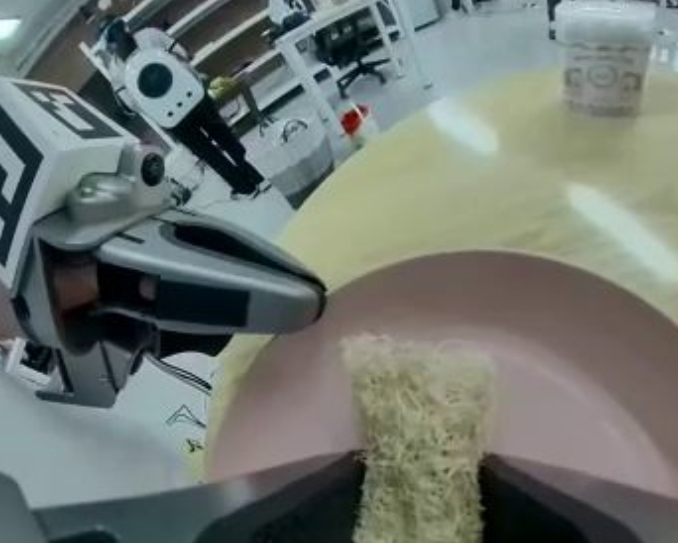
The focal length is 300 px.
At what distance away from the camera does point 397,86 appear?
2.305 meters

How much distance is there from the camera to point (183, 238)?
0.555ft

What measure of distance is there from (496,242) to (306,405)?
0.147 meters

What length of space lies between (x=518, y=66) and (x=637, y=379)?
8.336 feet

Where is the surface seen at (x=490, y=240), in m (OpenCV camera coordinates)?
(0.091, -0.021, 0.166)

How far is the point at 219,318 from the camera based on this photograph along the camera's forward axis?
0.136 metres

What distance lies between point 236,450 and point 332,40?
291.9 cm

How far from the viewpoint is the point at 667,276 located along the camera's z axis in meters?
0.094

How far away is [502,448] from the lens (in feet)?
0.330

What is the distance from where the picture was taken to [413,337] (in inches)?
5.84

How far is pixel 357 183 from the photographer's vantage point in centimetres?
27.4

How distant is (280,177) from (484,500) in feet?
5.187

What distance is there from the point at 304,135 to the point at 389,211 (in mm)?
1376

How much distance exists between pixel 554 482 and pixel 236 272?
14.7 centimetres

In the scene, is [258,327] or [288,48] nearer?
[258,327]

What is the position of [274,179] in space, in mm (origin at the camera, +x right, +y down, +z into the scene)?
(-334, -465, 1545)

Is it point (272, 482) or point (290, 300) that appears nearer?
point (272, 482)

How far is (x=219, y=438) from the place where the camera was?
0.160 m

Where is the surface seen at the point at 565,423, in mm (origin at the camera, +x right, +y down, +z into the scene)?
(93, 64, 91)

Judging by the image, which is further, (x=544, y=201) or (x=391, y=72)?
(x=391, y=72)

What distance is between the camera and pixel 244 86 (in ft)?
7.912

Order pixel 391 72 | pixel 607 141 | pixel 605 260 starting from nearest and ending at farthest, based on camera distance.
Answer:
1. pixel 605 260
2. pixel 607 141
3. pixel 391 72

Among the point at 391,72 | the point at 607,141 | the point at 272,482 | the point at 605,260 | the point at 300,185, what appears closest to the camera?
the point at 272,482
